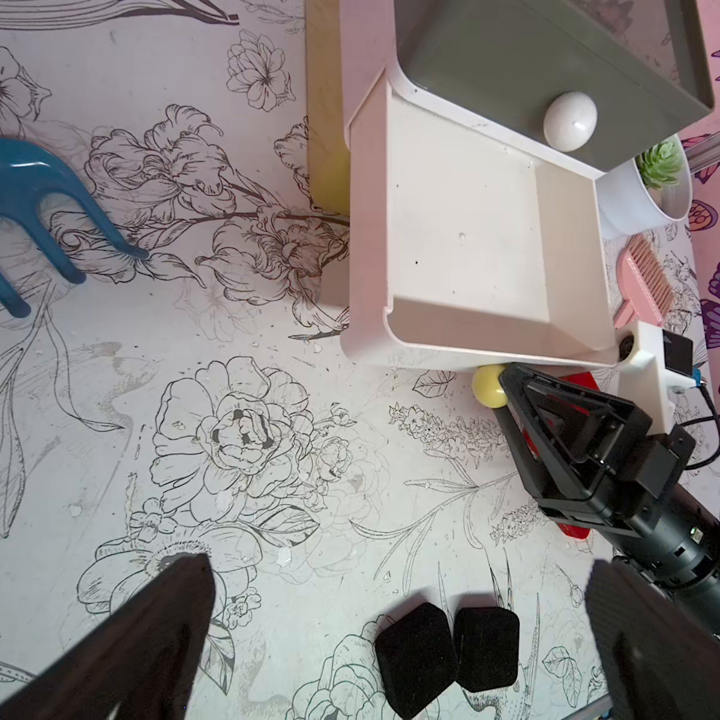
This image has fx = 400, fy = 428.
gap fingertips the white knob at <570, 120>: 0.236 metres
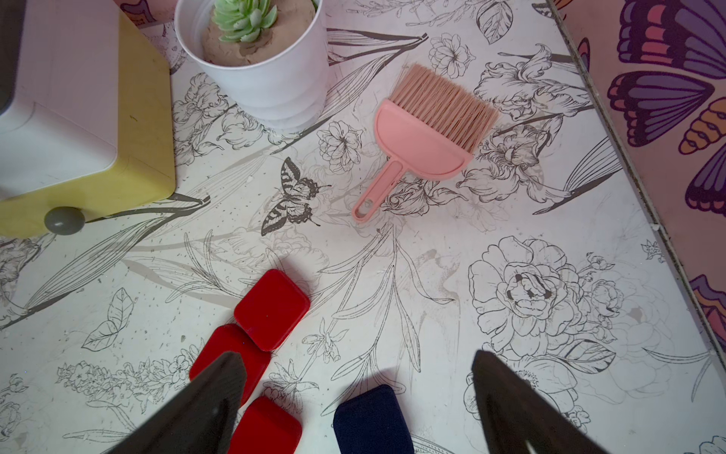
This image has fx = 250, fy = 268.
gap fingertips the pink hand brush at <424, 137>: 0.253 metres
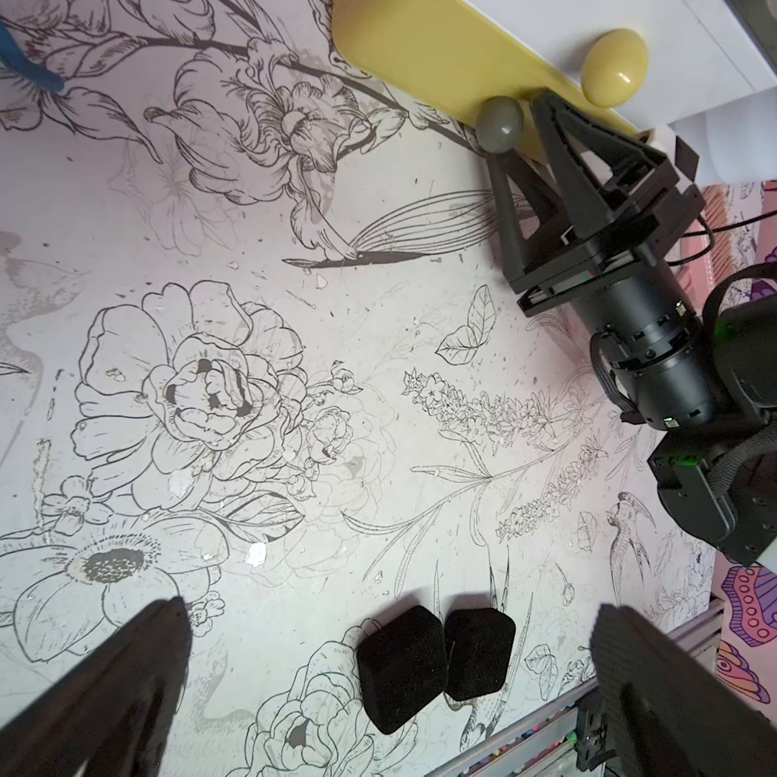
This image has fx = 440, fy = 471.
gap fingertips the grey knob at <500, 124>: 0.253 metres
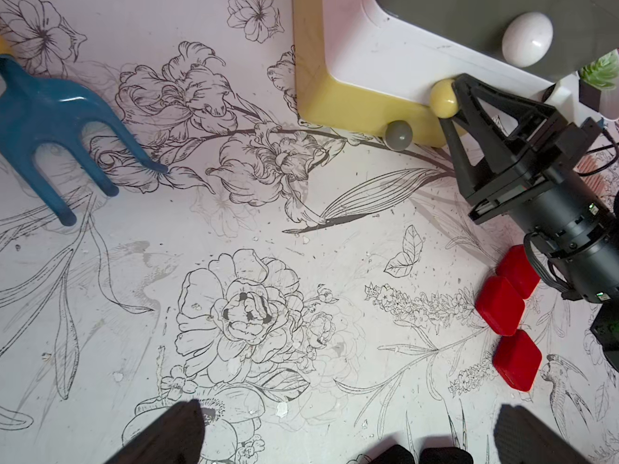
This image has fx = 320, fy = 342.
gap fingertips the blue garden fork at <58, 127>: 0.279 metres
